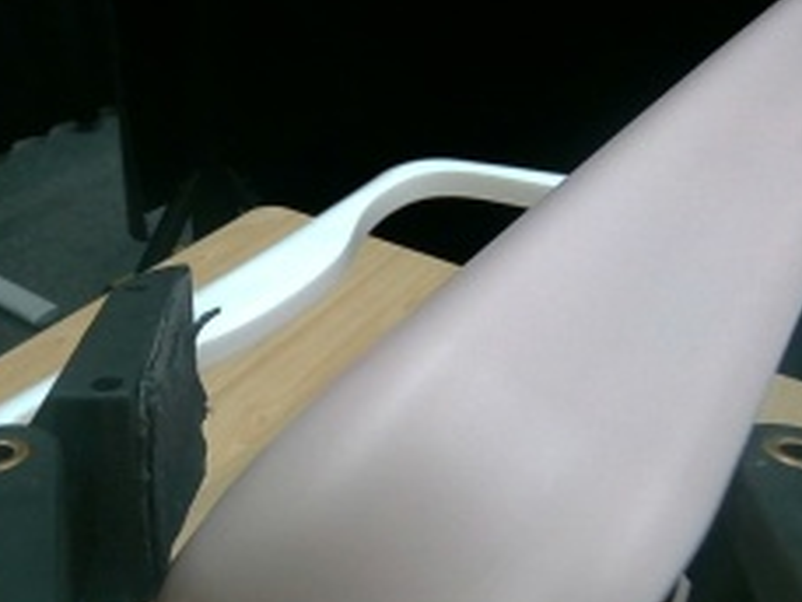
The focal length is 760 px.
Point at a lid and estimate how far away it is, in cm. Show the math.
Pixel: (534, 414)
Edge pixels: (426, 305), (684, 563)
Size in pixels = sqrt((684 - 426)^2 + (563 - 305)^2) = 365 px
Real size: about 3.3 cm
Distance from the camera = focal length * real size / size in pixels = 760 * 3.3 / 365 = 6.9 cm
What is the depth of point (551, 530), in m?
0.06
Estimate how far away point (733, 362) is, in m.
0.07
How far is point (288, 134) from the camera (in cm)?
134.6
